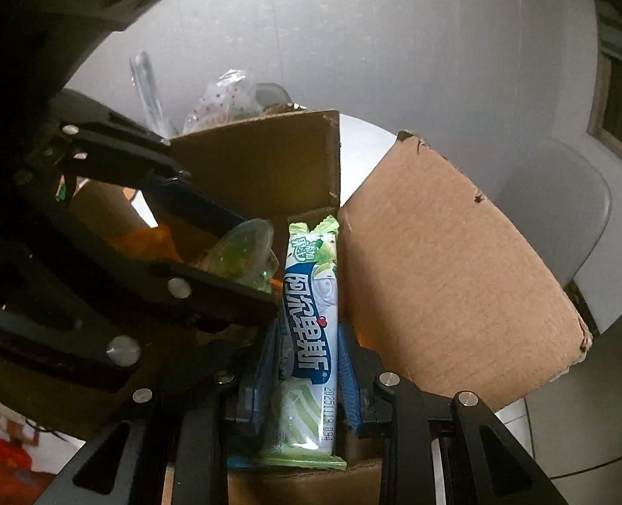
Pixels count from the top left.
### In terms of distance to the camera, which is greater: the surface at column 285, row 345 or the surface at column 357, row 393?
The surface at column 285, row 345.

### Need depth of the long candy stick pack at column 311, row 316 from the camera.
0.120 m.

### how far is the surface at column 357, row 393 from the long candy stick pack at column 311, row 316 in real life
0.051 m.

